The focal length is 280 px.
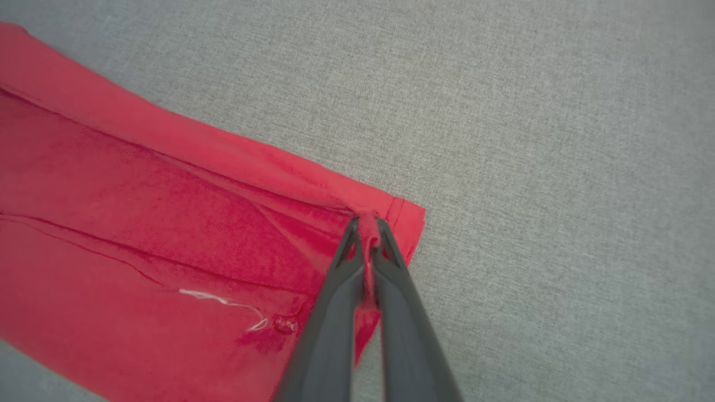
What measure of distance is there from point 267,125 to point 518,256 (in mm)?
162

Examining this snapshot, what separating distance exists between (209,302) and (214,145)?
86 mm

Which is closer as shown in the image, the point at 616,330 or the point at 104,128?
the point at 616,330

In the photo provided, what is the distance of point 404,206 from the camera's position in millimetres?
152

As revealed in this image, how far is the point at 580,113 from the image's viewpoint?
16.7cm

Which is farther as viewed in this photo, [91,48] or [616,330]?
[91,48]

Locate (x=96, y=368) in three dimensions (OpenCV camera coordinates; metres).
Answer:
(-0.141, 0.093, 0.141)

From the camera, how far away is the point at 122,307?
0.481 feet

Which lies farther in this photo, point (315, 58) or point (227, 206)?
point (315, 58)

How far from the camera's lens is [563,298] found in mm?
144

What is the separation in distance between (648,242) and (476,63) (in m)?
0.15

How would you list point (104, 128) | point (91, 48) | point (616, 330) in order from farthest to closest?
point (91, 48) → point (104, 128) → point (616, 330)

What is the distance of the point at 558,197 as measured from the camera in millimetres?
155

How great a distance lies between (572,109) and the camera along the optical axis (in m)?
0.17

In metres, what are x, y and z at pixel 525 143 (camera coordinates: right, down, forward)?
(0.101, -0.033, 0.162)

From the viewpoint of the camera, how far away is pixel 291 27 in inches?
7.15

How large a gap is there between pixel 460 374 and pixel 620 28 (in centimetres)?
25.7

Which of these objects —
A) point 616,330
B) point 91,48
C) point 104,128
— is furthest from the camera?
point 91,48

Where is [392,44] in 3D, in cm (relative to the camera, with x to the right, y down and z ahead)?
(2.4, -10.1, 17.8)

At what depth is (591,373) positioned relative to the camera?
0.452ft

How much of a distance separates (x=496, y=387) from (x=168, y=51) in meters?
0.28

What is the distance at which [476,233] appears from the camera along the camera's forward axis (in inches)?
5.95

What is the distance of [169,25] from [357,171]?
0.17 meters
